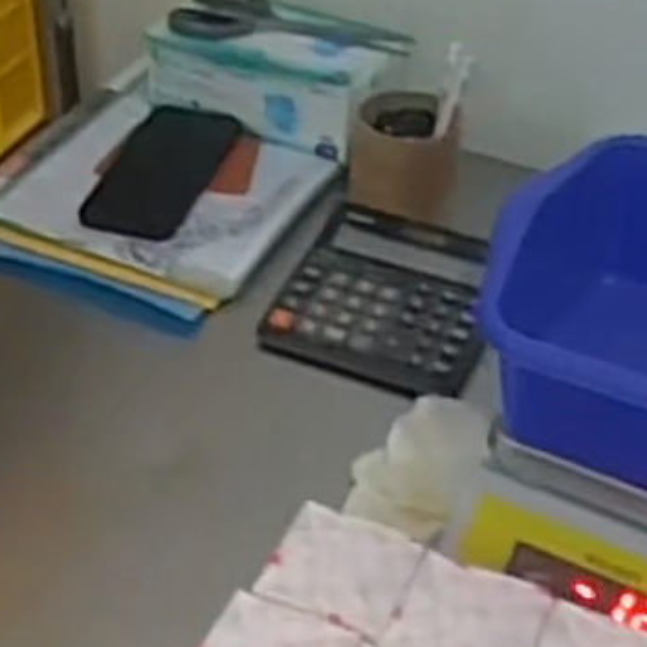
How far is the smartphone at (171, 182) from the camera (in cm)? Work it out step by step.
Edge pixels: (203, 110), (118, 235)
Physical size across the line of sight ≈ 12.2 cm
Apparent size = √((203 - 118)² + (235 - 110)²) = 151 px
Focal length ≈ 1340 px
Depth = focal length · physical size / apparent size = 1340 · 12.2 / 151 = 108.3 cm
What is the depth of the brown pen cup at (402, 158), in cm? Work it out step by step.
Edge pixels: (406, 90), (406, 219)
Physical size across the line of sight ≈ 10.1 cm
Apparent size = 219 - 90 = 129 px
Depth = focal length · physical size / apparent size = 1340 · 10.1 / 129 = 104.9 cm
